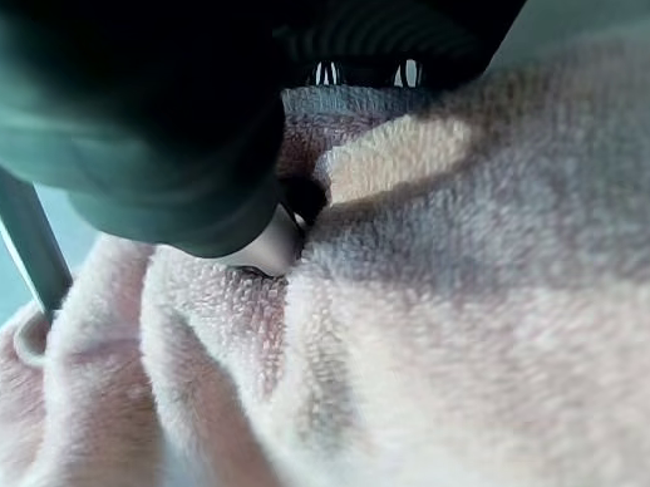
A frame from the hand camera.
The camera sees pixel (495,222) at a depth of 10.0 cm.
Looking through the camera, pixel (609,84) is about 9.9 cm away.
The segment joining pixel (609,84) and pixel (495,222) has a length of 4.4 cm.
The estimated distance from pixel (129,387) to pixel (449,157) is 9.9 cm.
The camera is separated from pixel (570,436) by 8.6 cm.
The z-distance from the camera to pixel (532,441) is 8.8 cm.
